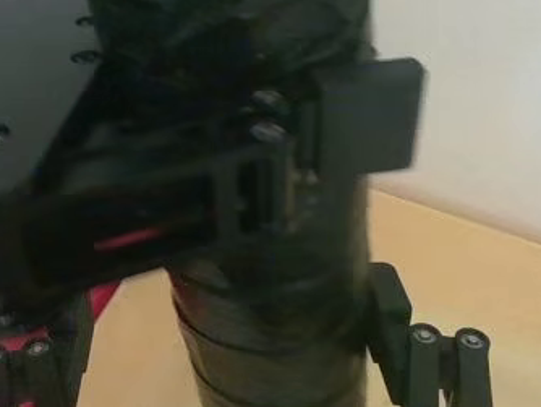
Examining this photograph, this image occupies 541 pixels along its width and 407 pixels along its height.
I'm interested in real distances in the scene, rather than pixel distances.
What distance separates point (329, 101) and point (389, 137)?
0.014 m

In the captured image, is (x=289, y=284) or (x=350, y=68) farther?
(x=289, y=284)

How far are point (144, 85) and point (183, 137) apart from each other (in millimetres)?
22

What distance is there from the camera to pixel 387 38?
277 millimetres

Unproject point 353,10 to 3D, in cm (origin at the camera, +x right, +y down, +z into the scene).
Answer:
(1.3, -3.0, 9.8)

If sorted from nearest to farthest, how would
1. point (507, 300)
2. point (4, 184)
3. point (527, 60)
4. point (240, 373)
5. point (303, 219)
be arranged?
point (4, 184) < point (303, 219) < point (240, 373) < point (527, 60) < point (507, 300)

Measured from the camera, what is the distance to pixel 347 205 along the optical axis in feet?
0.388

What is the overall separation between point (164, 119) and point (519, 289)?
0.283m

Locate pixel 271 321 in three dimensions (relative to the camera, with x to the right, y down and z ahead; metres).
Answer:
(0.000, 0.023, 0.129)

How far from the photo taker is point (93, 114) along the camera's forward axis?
4.27 inches

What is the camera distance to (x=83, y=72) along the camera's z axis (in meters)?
0.113

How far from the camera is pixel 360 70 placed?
101mm

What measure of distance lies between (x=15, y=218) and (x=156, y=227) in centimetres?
2.0

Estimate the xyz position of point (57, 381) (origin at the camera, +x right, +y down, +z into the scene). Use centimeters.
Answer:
(-4.1, 3.4, 12.0)

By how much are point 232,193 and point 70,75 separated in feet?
0.141

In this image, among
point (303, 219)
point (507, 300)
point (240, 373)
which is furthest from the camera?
point (507, 300)

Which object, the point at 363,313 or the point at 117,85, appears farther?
the point at 363,313

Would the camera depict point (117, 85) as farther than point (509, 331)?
No

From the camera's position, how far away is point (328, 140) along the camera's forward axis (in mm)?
104

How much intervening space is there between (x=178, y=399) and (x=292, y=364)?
21.3 cm

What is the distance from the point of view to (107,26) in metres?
0.109

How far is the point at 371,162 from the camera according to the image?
110 mm

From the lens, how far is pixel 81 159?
98mm
